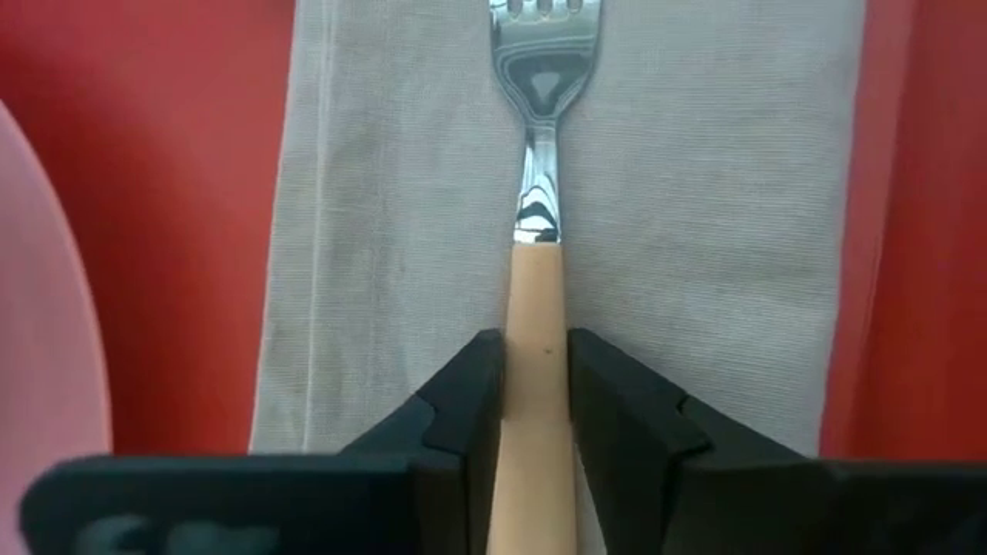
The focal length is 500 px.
<question>Fingertips: closer than 3 centimeters to the fork at (531, 93)?</question>
<answer>Nope</answer>
<question>Fingertips: closer than 8.5 centimeters to the grey napkin at (696, 232)?</question>
<answer>Yep</answer>
